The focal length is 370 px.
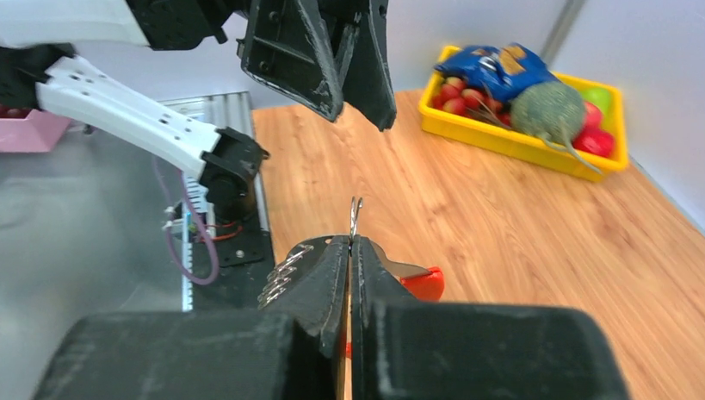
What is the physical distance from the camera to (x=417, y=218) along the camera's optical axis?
613mm

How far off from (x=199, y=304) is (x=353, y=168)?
338 mm

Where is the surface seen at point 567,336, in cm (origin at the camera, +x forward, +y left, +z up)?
(3.3, -1.9, -1.2)

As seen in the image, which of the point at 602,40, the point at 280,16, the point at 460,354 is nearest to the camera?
the point at 460,354

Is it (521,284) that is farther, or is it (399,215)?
(399,215)

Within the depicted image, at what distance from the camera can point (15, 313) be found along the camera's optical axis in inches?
18.89

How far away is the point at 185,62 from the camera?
70.0 cm

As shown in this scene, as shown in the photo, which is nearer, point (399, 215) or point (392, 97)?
point (392, 97)

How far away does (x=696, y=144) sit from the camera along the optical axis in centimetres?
63.7

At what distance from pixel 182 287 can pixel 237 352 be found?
0.55 metres

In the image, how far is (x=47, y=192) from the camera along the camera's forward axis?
1.966 ft

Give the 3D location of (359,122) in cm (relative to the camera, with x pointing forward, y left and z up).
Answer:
(74.8, -1.4, 15.6)

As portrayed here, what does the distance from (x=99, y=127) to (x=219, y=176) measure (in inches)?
5.76

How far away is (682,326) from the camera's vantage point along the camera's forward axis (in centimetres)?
52.5

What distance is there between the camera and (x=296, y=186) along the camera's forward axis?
63.9 cm

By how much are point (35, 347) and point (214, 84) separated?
1.732 ft

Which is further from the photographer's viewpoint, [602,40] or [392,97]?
[602,40]

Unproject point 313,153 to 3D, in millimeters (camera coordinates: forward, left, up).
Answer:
(690, 72, 86)

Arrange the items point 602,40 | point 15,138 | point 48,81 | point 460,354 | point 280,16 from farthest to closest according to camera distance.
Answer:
1. point 602,40
2. point 15,138
3. point 48,81
4. point 280,16
5. point 460,354

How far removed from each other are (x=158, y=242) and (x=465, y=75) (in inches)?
24.57

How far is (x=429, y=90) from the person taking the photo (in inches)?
28.68

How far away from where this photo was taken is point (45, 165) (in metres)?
0.63

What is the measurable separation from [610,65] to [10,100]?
1.00m
